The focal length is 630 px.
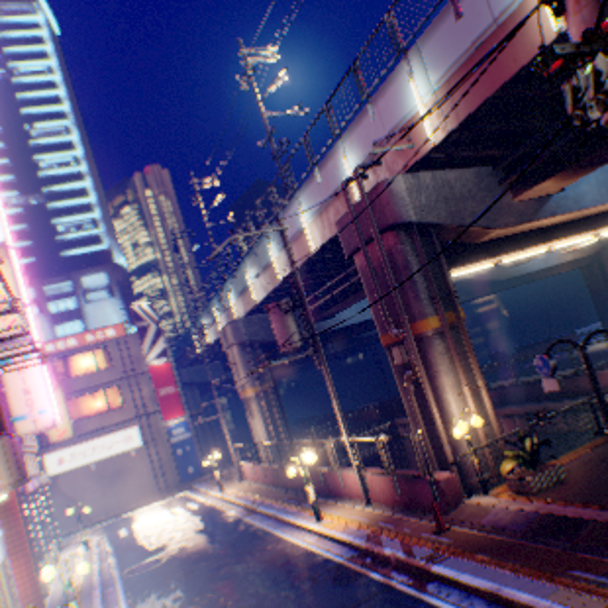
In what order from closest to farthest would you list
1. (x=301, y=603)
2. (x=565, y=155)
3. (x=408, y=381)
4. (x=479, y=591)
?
(x=479, y=591), (x=301, y=603), (x=565, y=155), (x=408, y=381)

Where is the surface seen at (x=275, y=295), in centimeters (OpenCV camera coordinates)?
(-133, -52, 3553)

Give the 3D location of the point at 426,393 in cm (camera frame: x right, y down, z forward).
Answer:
(364, 257, 1786)

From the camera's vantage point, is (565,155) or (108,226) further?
(108,226)

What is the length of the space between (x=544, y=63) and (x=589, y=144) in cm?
1165

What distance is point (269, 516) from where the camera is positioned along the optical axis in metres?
25.3

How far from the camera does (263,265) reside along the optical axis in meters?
32.3

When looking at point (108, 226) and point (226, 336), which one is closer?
point (226, 336)

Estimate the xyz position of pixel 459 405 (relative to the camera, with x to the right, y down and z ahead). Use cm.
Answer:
(456, 288, 1757)

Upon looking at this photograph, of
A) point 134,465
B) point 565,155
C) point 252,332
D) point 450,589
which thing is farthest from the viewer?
point 134,465

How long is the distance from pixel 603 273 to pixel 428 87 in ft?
131

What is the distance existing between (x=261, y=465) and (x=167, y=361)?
19355 millimetres

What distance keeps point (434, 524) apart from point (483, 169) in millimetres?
10469

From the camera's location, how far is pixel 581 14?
6.35 meters

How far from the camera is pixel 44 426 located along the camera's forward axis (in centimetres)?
2366

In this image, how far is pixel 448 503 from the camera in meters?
15.9

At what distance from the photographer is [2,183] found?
2964 inches

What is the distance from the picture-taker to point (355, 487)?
21.7m

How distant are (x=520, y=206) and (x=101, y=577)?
1986 centimetres

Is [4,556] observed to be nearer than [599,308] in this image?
Yes

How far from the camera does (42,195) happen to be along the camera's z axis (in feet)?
250

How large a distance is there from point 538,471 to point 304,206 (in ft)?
47.3

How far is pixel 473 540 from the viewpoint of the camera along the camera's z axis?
13518 millimetres
